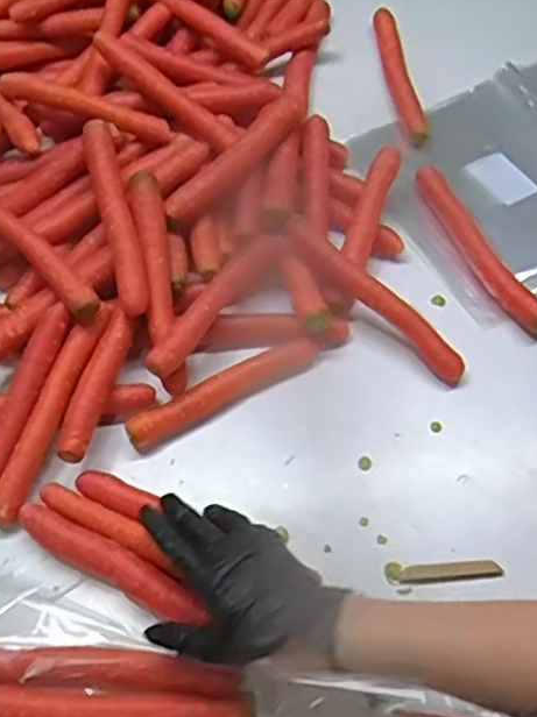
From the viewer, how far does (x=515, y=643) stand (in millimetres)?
392

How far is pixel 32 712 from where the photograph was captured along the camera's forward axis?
1.568 feet

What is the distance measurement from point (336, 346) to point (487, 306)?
142mm

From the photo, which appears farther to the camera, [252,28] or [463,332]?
[252,28]

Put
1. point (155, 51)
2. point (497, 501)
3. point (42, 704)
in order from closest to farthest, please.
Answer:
1. point (42, 704)
2. point (497, 501)
3. point (155, 51)

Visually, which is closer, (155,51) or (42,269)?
(42,269)

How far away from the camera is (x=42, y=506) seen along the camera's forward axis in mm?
564

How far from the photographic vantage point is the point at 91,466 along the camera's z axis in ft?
1.98

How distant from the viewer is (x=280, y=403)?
0.62 metres

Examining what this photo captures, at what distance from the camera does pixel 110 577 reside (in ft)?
1.75

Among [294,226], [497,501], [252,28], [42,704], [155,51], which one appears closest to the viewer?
[42,704]

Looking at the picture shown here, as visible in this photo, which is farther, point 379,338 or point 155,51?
point 155,51

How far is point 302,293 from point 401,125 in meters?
0.28

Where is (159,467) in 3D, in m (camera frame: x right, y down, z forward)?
(-0.089, 0.088, 0.602)

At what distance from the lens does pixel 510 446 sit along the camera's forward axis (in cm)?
59.5

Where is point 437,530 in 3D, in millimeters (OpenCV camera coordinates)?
(126, 128, 562)

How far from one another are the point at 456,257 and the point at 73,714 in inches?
19.45

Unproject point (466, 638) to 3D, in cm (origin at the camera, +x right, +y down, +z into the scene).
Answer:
(10.7, 15.1, 40.6)

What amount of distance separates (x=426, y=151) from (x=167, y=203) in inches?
12.02

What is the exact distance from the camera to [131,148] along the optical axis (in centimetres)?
71.2

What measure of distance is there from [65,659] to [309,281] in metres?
0.34

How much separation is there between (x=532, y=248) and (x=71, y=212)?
1.417 feet

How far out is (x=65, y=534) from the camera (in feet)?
1.79
